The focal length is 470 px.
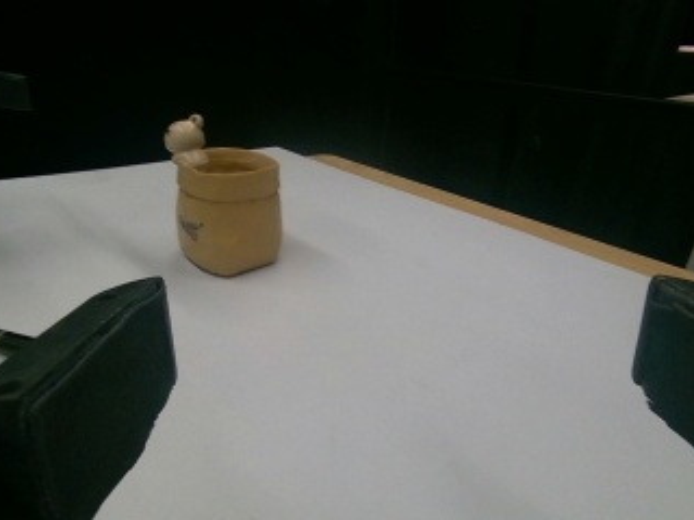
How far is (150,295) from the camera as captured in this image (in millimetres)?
81

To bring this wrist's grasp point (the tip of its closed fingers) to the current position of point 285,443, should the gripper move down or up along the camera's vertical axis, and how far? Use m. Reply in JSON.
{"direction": "down", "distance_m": 0.075}

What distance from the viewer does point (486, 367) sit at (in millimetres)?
265

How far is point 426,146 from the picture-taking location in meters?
1.594

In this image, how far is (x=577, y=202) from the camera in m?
1.908

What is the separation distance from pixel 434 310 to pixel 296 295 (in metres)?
0.096

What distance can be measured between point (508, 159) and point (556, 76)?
0.325m

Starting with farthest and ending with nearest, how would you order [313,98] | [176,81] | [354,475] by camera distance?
[313,98] > [176,81] > [354,475]

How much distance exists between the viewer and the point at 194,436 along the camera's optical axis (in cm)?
21.0

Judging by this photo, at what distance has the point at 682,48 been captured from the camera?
144.5 centimetres

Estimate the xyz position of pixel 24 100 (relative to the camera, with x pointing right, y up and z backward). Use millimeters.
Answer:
(-228, 113, -337)

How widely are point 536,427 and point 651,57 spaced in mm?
1850

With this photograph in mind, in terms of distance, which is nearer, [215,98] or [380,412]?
[380,412]

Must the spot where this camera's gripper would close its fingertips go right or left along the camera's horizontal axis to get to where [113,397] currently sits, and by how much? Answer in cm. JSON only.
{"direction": "left", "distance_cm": 4.6}

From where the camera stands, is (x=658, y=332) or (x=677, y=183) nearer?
(x=658, y=332)

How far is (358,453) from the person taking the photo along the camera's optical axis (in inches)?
8.06

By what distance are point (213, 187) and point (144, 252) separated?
104mm

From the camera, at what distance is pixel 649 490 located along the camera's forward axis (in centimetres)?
19.3

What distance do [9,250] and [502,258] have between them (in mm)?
395

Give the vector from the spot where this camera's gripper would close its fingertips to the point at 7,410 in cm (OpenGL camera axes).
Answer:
(-4.9, -1.0, 5.9)

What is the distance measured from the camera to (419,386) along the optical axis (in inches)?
9.72

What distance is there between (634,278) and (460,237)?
0.147m

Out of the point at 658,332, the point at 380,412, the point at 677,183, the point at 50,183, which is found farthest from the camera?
the point at 677,183

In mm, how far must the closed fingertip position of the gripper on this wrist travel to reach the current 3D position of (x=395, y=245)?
307

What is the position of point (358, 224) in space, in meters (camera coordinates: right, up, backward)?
(0.012, 0.035, -0.460)

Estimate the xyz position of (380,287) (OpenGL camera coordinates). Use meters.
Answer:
(0.025, -0.020, -0.346)

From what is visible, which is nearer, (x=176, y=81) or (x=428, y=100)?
(x=176, y=81)
